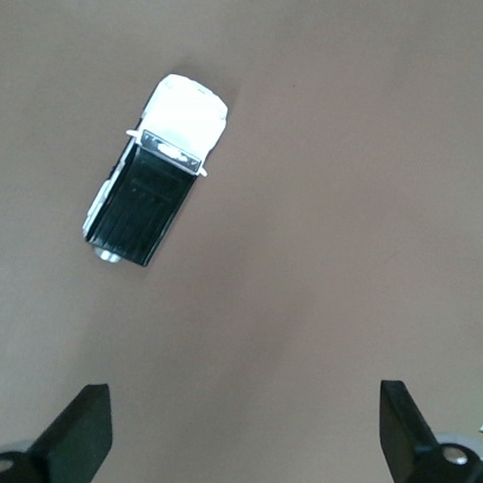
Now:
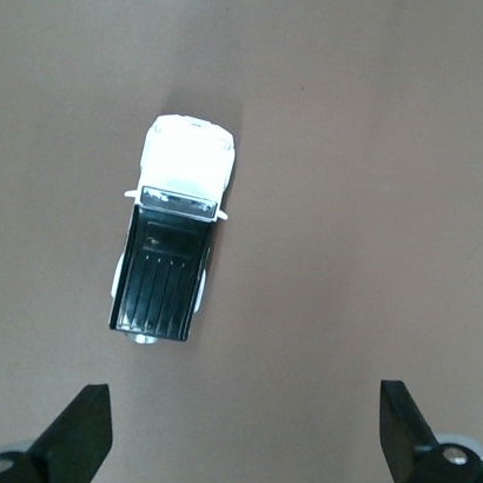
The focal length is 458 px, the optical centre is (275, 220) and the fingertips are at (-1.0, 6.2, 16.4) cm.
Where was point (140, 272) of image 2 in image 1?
[124, 201]
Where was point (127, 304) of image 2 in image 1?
[106, 224]
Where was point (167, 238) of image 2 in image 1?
[155, 179]
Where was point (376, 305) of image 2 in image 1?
[303, 281]
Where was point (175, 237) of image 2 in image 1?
[161, 179]
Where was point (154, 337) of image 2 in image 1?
[119, 257]
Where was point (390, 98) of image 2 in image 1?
[361, 115]
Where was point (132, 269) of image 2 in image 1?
[118, 196]
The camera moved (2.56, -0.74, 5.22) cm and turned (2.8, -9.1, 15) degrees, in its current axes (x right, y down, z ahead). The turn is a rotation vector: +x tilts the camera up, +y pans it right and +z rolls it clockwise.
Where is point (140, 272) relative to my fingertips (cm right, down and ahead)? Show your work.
In image 1: (124, 201)
Lens distortion: small
Without the rotation = (124, 201) rotated by (-2.8, 9.1, -15) degrees = (203, 252)
Disparity in x = 203 - 140 = 63 px
Pixels from centre = 203 - 275 = -72 px
Depth = (focal length · move right - pixels from centre · move ahead) / disparity = (458 · 2.56 - (-72) · 5.22) / 63 = (1172.48 - (-375.84)) / 63 = 1548.32 / 63 = 24.6 cm
Right of the camera = (x - centre x) · depth / focal length = (140 - 275) · 24.6 / 458 = -7.3 cm
Down from the camera = (y - centre y) · depth / focal length = (272 - 220) · 24.6 / 458 = 2.8 cm
From the fingertips = (right, down, depth) - fingertips = (-7.3, 2.8, 24.6) - (-1.0, 6.2, 16.4) = (-6.3, -3.4, 8.2) cm
Would the fingertips close on that exact spot? no
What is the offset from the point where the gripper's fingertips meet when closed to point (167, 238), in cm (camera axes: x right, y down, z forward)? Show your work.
In image 1: (155, 179)
Lens distortion: small
Without the rotation = (155, 179) rotated by (-2.8, 9.1, -15) degrees = (226, 224)
Disparity in x = 226 - 167 = 59 px
Pixels from centre = 226 - 275 = -49 px
Depth = (focal length · move right - pixels from centre · move ahead) / disparity = (458 · 2.56 - (-49) · 5.22) / 59 = (1172.48 - (-255.78)) / 59 = 1428.26 / 59 = 24.2 cm
Right of the camera = (x - centre x) · depth / focal length = (167 - 275) · 24.2 / 458 = -5.7 cm
Down from the camera = (y - centre y) · depth / focal length = (238 - 220) · 24.2 / 458 = 1.0 cm
From the fingertips = (right, down, depth) - fingertips = (-5.7, 1.0, 24.2) - (-1.0, 6.2, 16.4) = (-4.7, -5.2, 7.8) cm
Would the fingertips close on that exact spot? no
